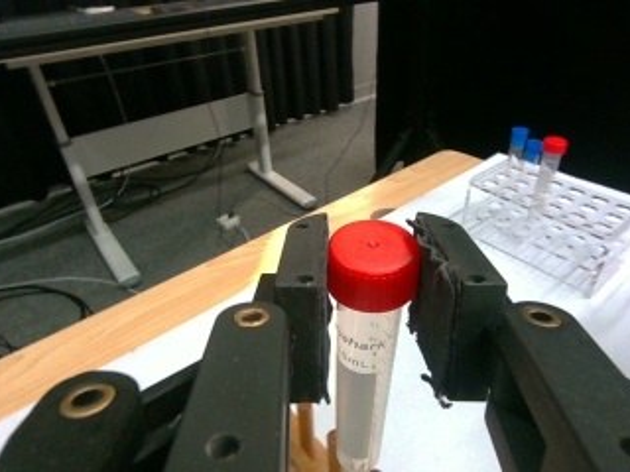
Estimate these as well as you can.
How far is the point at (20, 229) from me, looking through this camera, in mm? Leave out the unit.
1763
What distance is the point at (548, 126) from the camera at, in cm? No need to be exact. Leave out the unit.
109
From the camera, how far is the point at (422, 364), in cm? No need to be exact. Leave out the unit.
36
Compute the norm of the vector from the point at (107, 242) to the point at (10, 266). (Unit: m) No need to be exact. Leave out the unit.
0.35
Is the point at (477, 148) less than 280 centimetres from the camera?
yes
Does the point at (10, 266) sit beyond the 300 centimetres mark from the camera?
no
